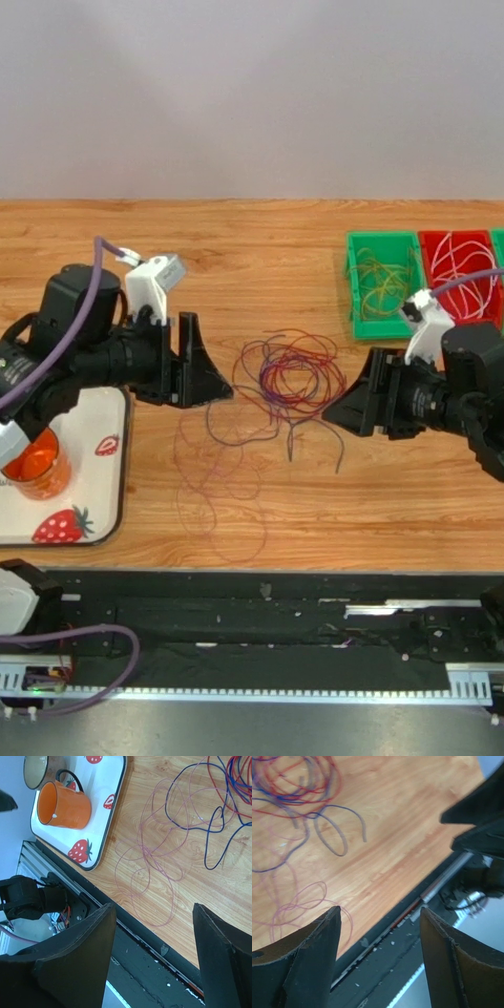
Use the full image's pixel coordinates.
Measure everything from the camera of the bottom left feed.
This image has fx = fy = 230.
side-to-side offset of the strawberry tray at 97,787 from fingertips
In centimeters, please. 12.6 cm to the left
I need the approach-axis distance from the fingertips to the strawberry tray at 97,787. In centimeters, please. around 39.5 cm
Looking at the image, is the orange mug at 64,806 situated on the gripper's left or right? left
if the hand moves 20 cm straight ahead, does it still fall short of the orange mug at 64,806 yep
